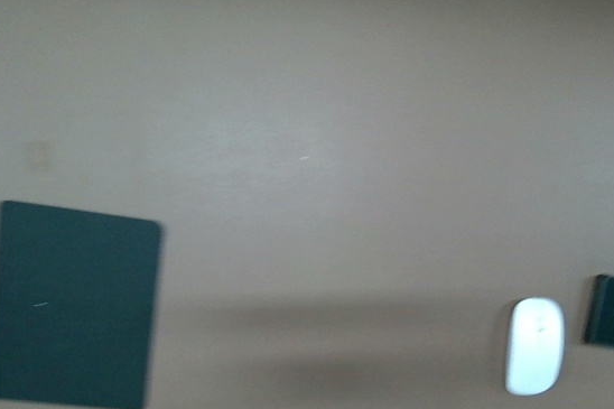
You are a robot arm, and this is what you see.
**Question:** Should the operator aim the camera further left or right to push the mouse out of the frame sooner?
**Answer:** left

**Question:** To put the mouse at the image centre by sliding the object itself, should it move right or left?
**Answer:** left

